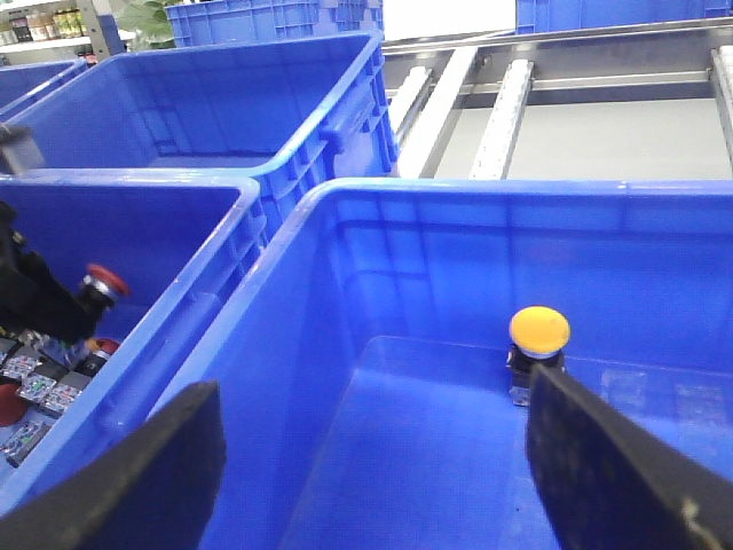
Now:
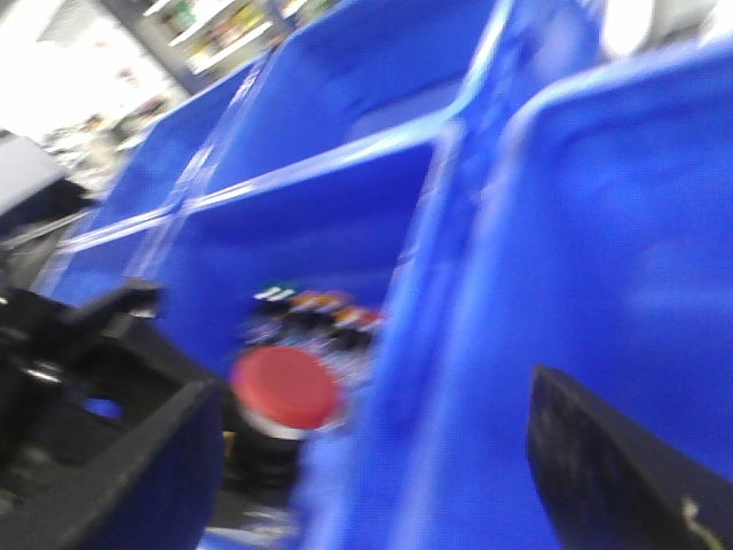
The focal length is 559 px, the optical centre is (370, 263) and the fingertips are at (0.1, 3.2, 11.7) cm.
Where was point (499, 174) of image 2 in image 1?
[285, 231]
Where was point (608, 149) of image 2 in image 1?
[375, 242]
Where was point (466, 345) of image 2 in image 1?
[202, 371]
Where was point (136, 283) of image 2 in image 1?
out of view
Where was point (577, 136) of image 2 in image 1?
[355, 223]
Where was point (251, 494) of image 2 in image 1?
out of view
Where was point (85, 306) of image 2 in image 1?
out of view
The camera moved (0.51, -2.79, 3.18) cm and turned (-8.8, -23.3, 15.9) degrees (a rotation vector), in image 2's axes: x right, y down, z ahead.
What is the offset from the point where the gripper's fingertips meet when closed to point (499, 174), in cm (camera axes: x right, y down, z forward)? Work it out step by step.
Match in image 1: (285, 231)
Lens distortion: small
Without the rotation = (285, 231) rotated by (8.8, 23.3, -15.9) degrees = (496, 135)
Parallax in y = 135 - 174 = -39 px
Pixels from centre = 135 - 263 = -128 px
Depth = (focal length * move down - pixels from centre * move ahead) / parallax = (559 * (-2.79) - (-128) * 3.18) / (-39) = (-1559.61 - (-407.04)) / (-39) = -1152.57 / (-39) = 29.6 cm
Right of the camera = (x - centre x) * depth / focal length = (499 - 370) * 29.6 / 559 = 6.8 cm
Down from the camera = (y - centre y) * depth / focal length = (174 - 263) * 29.6 / 559 = -4.7 cm
From the fingertips = (right, down, depth) - fingertips = (6.8, -4.7, 29.6) - (0.1, 3.2, 11.7) = (6.7, -7.9, 17.9) cm
Is that point where the fingertips would close? no
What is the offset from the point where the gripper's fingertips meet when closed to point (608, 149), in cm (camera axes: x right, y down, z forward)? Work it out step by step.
Match in image 1: (375, 242)
Lens distortion: small
Without the rotation = (375, 242) rotated by (8.8, 23.3, -15.9) degrees = (596, 114)
Parallax in y = 114 - 149 = -35 px
Pixels from centre = 114 - 263 = -149 px
Depth = (focal length * move down - pixels from centre * move ahead) / parallax = (559 * (-2.79) - (-149) * 3.18) / (-35) = (-1559.61 - (-473.82)) / (-35) = -1085.79 / (-35) = 31.0 cm
Right of the camera ~ 13.1 cm
Down from the camera ~ -6.2 cm
From the fingertips = (right, down, depth) - fingertips = (13.1, -6.2, 31.0) - (0.1, 3.2, 11.7) = (13.0, -9.4, 19.3) cm
Is that point where the fingertips would close? no
